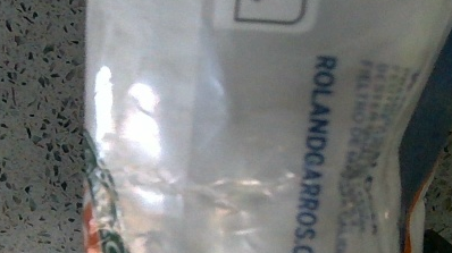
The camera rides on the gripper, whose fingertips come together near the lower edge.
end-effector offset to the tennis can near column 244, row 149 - Left: 0.6 centimeters, up: 3.8 centimeters, back: 2.2 centimeters
